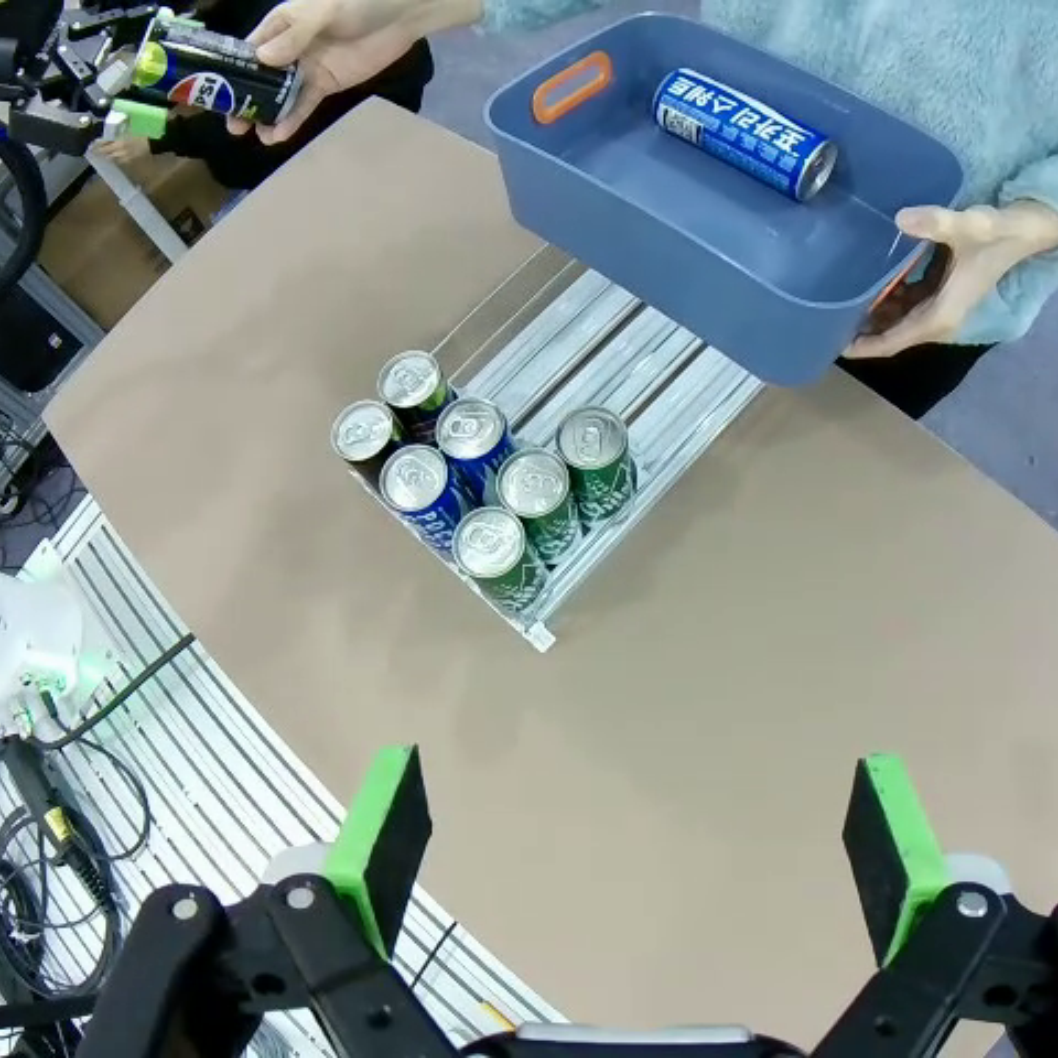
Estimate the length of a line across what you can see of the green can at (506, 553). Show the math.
Actual size: about 4.5 cm
Endpoints: (475, 580), (525, 537)
Size in the image = sqrt((525 - 475)^2 + (580 - 537)^2) = 66 px
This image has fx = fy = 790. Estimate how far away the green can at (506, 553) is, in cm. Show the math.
Depth = focal length * actual size / size in the image = 790 * 4.5 / 66 = 53.9 cm
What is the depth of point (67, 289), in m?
1.559
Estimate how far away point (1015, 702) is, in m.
0.615
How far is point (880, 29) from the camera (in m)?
0.469
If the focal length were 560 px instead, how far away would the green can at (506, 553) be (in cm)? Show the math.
Depth = focal length * actual size / size in the image = 560 * 4.5 / 66 = 38.2 cm
